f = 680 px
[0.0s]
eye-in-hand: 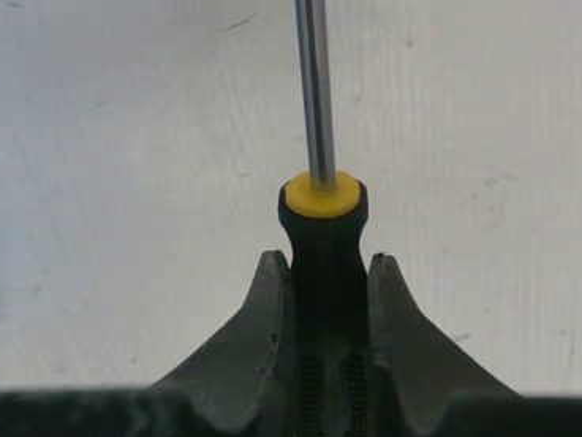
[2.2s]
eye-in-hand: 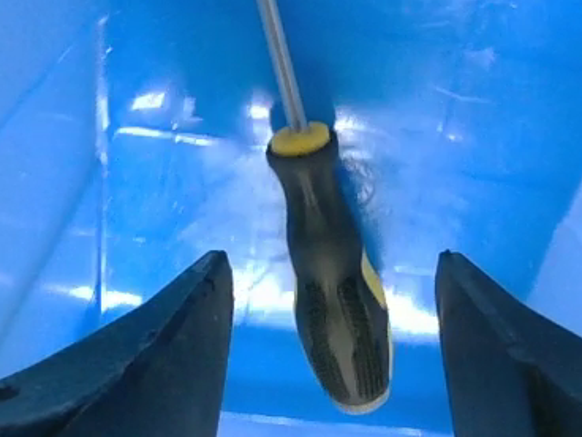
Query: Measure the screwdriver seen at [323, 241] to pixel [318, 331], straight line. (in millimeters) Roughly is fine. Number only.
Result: 25
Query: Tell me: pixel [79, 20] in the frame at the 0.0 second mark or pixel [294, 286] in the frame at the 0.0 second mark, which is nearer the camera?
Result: pixel [294, 286] in the frame at the 0.0 second mark
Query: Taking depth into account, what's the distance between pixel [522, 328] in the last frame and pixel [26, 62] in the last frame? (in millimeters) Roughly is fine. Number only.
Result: 98
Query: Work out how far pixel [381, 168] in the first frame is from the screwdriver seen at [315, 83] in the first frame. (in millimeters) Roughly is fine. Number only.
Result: 176
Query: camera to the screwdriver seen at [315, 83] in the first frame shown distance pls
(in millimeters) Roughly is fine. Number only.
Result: 127
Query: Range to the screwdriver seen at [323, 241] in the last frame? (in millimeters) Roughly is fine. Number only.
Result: 177
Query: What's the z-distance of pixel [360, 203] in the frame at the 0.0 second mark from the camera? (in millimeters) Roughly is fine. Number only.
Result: 128
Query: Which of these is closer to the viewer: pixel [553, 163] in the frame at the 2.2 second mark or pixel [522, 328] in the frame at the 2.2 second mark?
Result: pixel [522, 328] in the frame at the 2.2 second mark
